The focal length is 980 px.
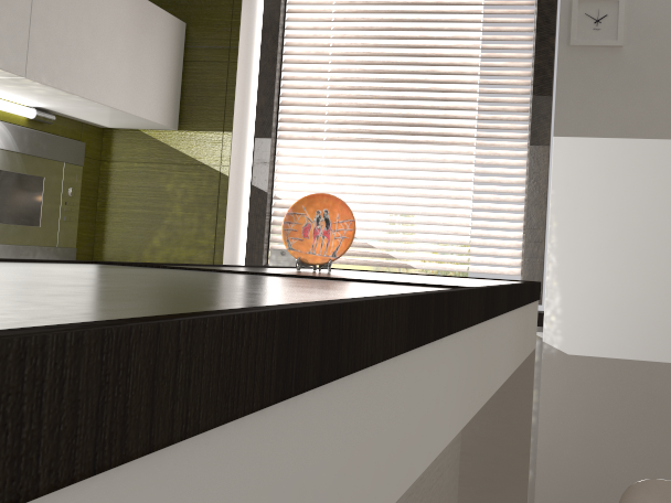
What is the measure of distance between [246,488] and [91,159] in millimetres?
3548

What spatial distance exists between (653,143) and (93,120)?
2080 mm

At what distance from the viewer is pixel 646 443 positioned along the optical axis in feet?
10.9

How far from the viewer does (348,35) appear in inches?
155

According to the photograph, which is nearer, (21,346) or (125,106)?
(21,346)

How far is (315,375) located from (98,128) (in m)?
3.51

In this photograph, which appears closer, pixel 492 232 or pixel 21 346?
pixel 21 346

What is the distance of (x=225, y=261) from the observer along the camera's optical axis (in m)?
3.87

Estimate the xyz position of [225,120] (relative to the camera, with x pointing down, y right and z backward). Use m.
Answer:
(-0.52, -0.43, -3.85)

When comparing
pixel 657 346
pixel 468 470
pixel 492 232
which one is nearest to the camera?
pixel 468 470

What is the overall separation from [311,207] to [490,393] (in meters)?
0.85

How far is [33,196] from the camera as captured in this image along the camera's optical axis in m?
3.53

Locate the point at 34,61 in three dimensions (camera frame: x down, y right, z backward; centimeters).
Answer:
(-56, -89, -291)

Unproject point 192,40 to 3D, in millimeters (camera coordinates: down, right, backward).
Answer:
(-846, -571, -3900)

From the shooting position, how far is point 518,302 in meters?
2.13

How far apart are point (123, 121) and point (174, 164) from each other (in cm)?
28

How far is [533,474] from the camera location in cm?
351

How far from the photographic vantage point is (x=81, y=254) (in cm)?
390

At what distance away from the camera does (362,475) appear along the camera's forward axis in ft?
2.60

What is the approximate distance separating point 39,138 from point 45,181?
164mm

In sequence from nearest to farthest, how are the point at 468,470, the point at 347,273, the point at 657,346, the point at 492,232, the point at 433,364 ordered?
1. the point at 433,364
2. the point at 347,273
3. the point at 468,470
4. the point at 657,346
5. the point at 492,232

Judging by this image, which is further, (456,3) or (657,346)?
(456,3)

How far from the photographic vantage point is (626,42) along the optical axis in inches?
132
